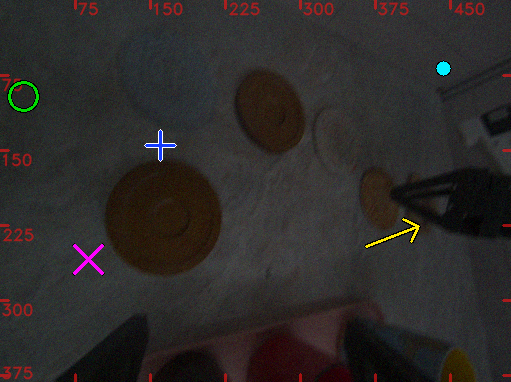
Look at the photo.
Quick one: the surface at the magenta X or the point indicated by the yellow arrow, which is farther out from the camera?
the point indicated by the yellow arrow
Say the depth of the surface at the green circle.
18.4 centimetres
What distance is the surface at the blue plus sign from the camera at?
23.3 centimetres
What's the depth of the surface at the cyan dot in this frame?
58.6 centimetres
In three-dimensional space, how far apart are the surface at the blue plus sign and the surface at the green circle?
11.5 centimetres
